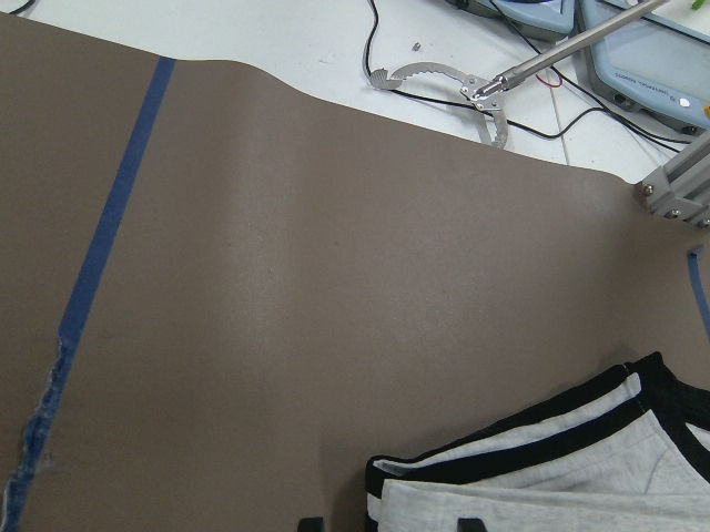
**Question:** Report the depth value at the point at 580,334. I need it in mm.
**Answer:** 326 millimeters

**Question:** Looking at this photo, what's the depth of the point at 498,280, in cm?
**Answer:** 32.7 centimeters

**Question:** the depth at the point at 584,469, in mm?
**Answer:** 277 millimeters

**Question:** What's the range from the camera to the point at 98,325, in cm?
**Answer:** 23.9 centimeters

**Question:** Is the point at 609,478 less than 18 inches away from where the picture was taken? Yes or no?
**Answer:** yes

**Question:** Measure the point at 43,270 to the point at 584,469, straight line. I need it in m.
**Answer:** 0.293 meters

